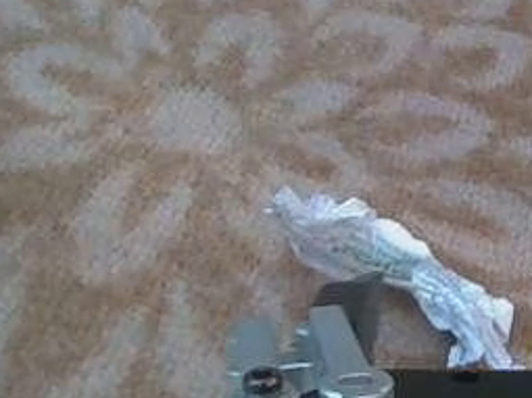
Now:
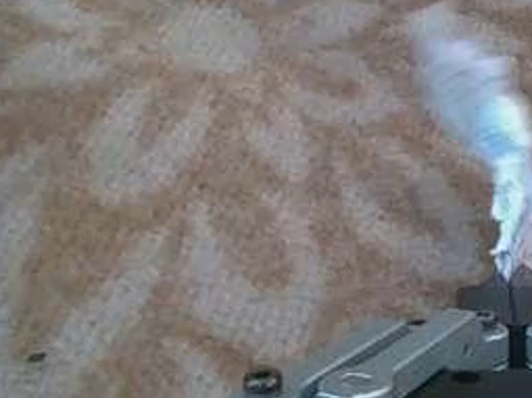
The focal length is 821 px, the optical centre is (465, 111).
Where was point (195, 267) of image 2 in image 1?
[171, 344]
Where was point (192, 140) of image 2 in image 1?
[173, 220]
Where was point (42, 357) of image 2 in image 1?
out of view
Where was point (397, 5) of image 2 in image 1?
[374, 86]
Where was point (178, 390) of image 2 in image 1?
out of view
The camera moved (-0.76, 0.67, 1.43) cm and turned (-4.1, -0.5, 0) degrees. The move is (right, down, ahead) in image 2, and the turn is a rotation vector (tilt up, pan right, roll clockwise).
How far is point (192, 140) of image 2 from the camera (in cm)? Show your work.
In image 1: (173, 220)
Lens distortion: small
With the camera's turn undone = (173, 220) rotated by (4.1, 0.5, 0) degrees = (183, 160)
Disparity in y = 160 - 140 = 20 px
Pixels from centre = 160 - 111 = 49 px
Depth = (focal length * move down - pixels from centre * move ahead) / disparity = (821 * 0.67 - 49 * 1.43) / 20 = (550.07 - 70.07) / 20 = 480 / 20 = 24.0 cm
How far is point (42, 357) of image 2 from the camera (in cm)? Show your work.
In image 1: out of view, so can't triangulate
Depth by eye ≈ 18.3 cm
